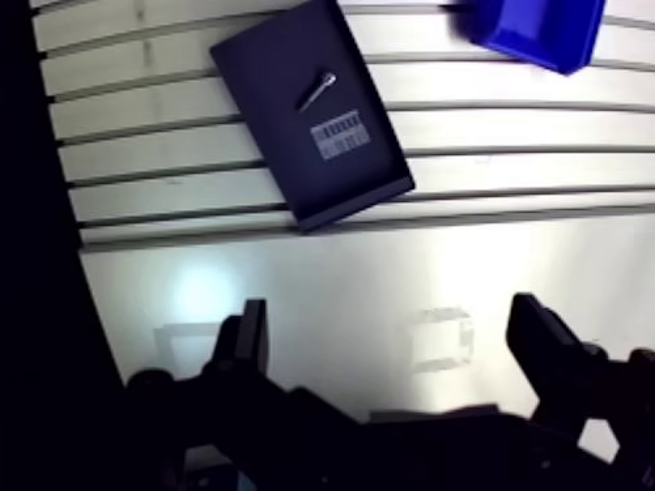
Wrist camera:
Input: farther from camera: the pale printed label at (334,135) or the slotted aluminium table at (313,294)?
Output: the slotted aluminium table
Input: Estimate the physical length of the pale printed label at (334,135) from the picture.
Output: approximately 2 inches
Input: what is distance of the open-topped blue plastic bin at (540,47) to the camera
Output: approximately 17 inches
